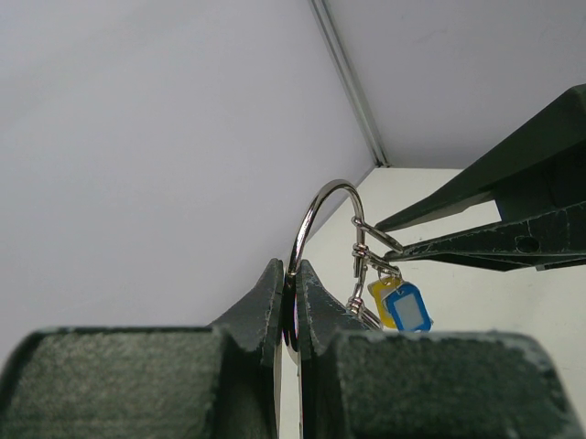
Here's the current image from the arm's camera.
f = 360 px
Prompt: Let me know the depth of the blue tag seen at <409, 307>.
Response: 22.6 cm

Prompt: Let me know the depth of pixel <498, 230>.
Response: 17.4 cm

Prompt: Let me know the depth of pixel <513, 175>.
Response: 16.8 cm

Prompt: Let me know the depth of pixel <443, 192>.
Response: 19.5 cm

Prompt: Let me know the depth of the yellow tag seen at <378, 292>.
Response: 23.3 cm

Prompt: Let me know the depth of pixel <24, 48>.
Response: 50.0 cm

